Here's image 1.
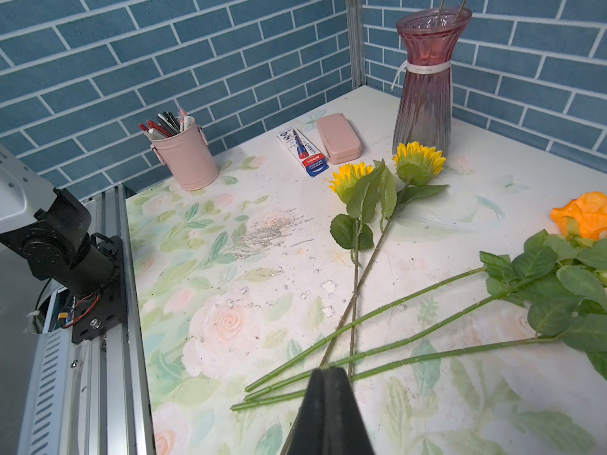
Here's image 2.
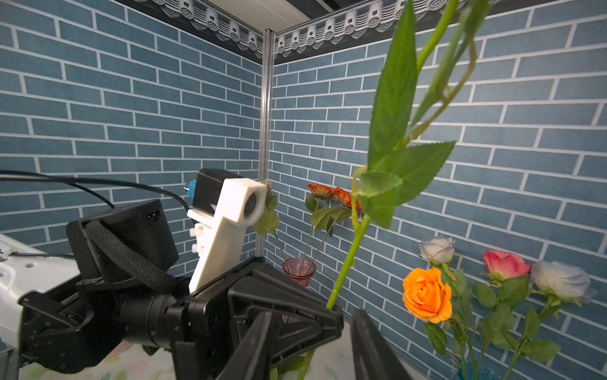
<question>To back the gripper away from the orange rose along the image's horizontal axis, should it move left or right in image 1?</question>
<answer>Left</answer>
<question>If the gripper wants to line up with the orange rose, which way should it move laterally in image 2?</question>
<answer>Right</answer>
